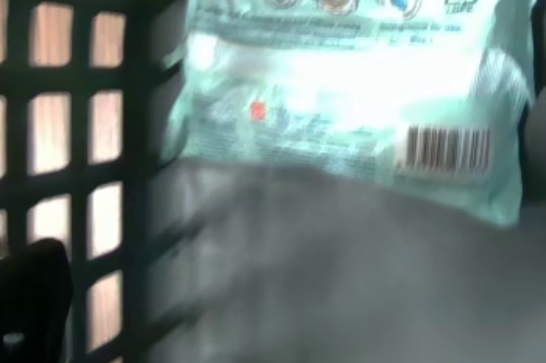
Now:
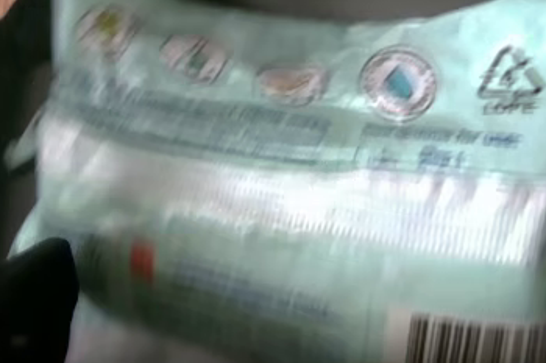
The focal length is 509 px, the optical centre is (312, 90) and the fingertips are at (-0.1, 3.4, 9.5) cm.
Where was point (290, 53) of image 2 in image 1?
out of view
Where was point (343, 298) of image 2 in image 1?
[371, 121]
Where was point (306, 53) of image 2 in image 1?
out of view
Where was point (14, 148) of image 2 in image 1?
[168, 59]
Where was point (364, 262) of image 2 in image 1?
[381, 101]
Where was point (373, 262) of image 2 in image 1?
[386, 100]
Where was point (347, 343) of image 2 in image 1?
[374, 146]
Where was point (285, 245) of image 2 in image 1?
[338, 96]
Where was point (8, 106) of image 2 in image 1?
[145, 40]
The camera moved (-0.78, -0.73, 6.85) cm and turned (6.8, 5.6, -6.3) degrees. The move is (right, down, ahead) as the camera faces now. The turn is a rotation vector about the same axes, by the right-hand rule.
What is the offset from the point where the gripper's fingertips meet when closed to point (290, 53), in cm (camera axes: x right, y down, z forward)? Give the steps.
Same point in image 1: out of view, so can't triangulate
Depth ≈ 10.1 cm
Right of the camera = (x − centre x) × depth / focal length = (290 − 312) × 10.1 / 509 = -0.4 cm
Down from the camera = (y − centre y) × depth / focal length = (53 − 90) × 10.1 / 509 = -0.7 cm
From the fingertips = (right, down, depth) − fingertips = (-0.4, -0.7, 10.1) − (-0.1, 3.4, 9.5) = (-0.3, -4.1, 0.6) cm
Between the fingers? no
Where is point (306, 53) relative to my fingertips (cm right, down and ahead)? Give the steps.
Same point in image 1: out of view, so can't triangulate
Depth ≈ 10.0 cm
Right of the camera = (x − centre x) × depth / focal length = (306 − 312) × 10.0 / 509 = -0.1 cm
Down from the camera = (y − centre y) × depth / focal length = (53 − 90) × 10.0 / 509 = -0.7 cm
From the fingertips = (right, down, depth) − fingertips = (-0.1, -0.7, 10.0) − (-0.1, 3.4, 9.5) = (0.0, -4.1, 0.5) cm
Between the fingers? no
